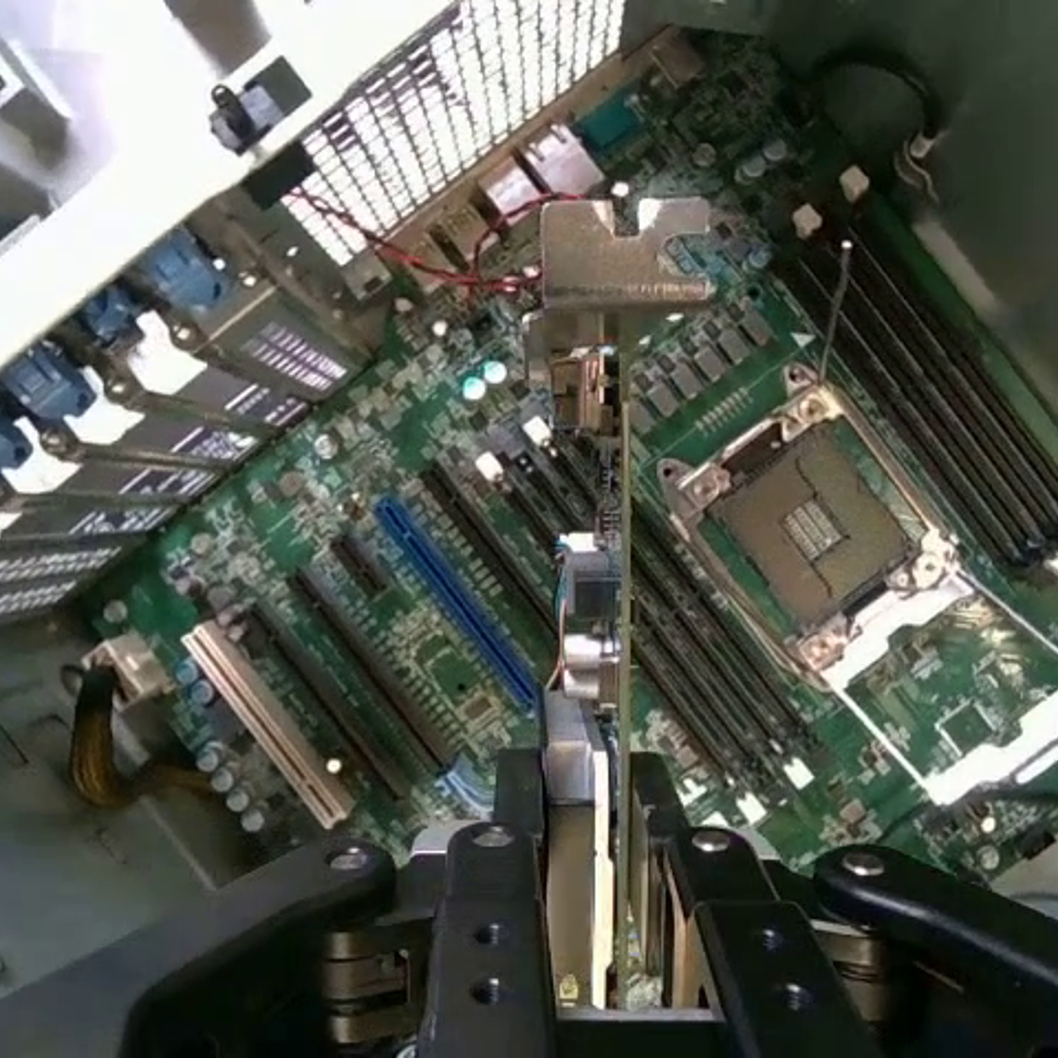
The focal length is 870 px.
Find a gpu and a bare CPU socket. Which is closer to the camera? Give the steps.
Gpu: pixel (594, 618), depth ≈ 14.9 cm
Bare CPU socket: pixel (814, 519), depth ≈ 30.8 cm
Comparison: 14.9 < 30.8
Closer to the camera: gpu
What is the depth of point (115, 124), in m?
0.329
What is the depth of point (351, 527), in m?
0.317
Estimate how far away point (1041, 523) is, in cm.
30.1
